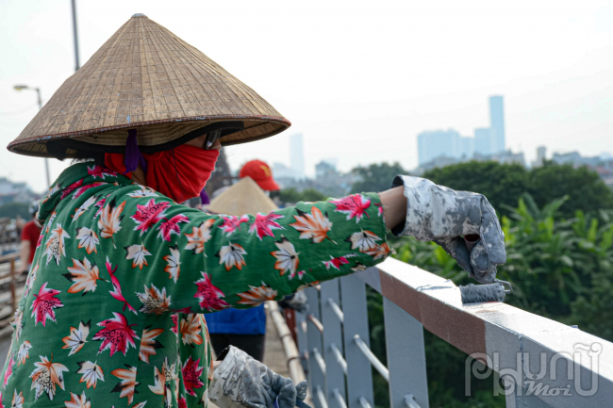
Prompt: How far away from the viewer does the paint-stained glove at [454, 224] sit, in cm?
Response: About 105.6 cm

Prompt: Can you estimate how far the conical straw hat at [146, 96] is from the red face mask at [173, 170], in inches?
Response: About 5.4 in

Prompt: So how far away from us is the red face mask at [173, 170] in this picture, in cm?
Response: About 129.9 cm

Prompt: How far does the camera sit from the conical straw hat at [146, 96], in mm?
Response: About 1219 mm

